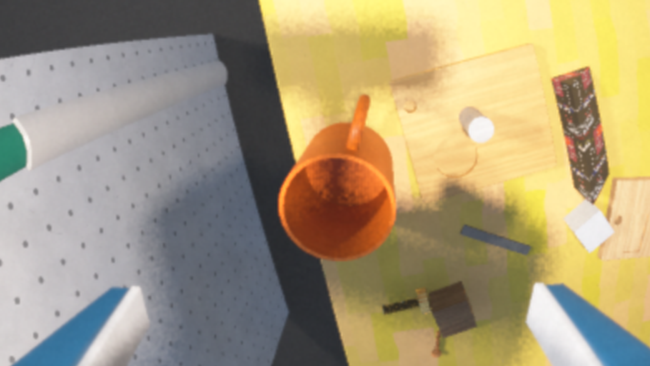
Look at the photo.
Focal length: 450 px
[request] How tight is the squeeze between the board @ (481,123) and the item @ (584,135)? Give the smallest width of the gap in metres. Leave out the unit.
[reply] 0.014
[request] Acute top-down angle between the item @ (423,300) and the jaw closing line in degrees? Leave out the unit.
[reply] 17
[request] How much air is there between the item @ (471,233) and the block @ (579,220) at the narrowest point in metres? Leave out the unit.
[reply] 0.045
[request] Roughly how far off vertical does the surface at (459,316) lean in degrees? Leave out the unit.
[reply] 90
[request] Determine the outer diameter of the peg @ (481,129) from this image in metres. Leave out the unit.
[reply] 0.021
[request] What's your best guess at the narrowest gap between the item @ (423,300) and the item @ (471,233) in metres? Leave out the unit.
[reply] 0.069
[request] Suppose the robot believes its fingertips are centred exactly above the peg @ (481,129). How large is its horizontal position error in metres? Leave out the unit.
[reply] 0.091
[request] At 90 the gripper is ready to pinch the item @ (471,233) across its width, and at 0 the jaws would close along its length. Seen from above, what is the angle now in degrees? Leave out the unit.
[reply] 18
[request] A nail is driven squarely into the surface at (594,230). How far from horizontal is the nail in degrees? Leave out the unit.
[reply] 89
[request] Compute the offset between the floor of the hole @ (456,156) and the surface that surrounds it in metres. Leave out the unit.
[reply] 0.006
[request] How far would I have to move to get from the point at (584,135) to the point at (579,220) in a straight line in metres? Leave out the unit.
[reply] 0.097
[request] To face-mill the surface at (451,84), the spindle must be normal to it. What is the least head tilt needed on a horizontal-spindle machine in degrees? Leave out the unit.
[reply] 90
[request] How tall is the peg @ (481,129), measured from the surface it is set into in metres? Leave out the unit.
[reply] 0.051
